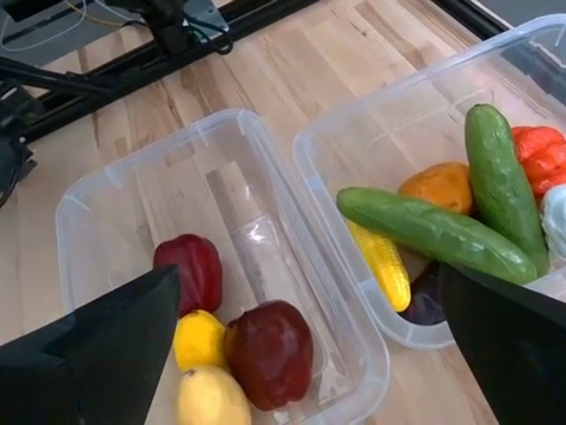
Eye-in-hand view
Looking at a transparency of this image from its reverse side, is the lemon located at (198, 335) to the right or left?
right
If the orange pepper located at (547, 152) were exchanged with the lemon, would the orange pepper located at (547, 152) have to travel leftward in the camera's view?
yes
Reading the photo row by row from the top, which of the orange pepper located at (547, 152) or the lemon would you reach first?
the orange pepper
